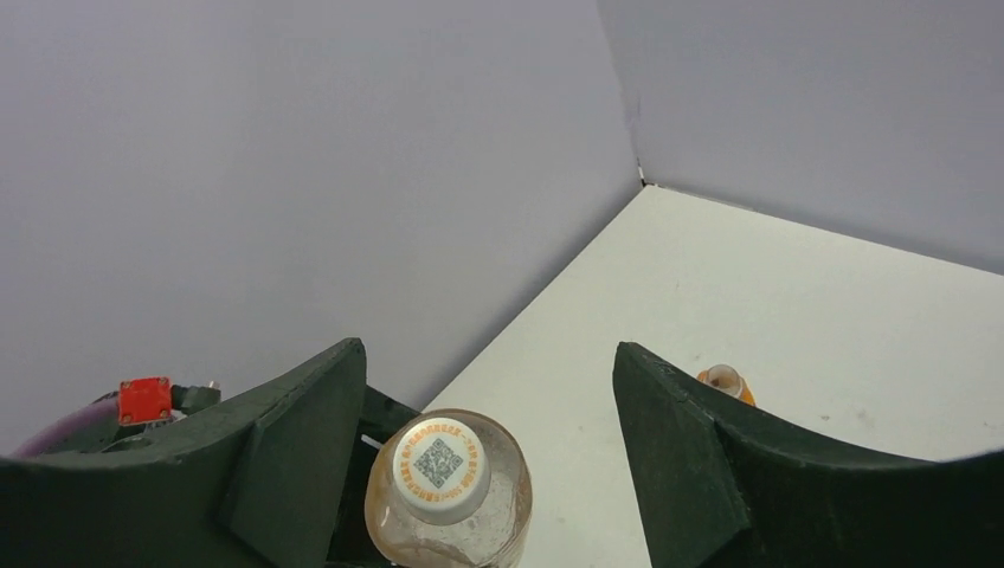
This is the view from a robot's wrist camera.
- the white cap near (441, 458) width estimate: 3 centimetres.
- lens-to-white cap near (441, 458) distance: 16 centimetres.
